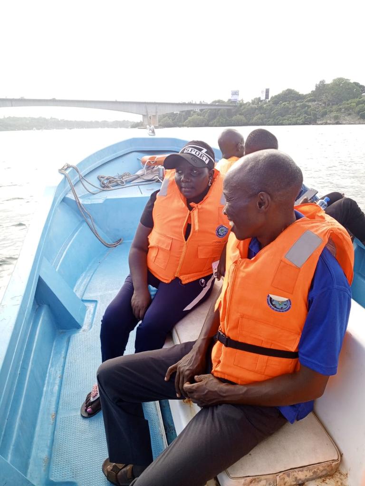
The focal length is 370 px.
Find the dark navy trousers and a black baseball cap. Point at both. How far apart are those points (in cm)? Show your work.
Dark navy trousers: at (154, 316), depth ≈ 153.5 cm
Black baseball cap: at (193, 156), depth ≈ 165.2 cm
Gap across the image ≈ 70.4 cm
Depth gap = 165.2 − 153.5 = 11.7 cm
Distance = √(gap across the image² + depth gap²) = √(70.4² + 11.7²) = 71.4 cm
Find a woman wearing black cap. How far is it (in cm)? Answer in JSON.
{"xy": [168, 257], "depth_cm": 166.9}
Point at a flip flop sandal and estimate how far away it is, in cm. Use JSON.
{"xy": [92, 399], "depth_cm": 157.8}
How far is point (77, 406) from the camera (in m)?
1.603
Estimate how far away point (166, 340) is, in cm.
157.0
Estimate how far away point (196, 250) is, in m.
1.662
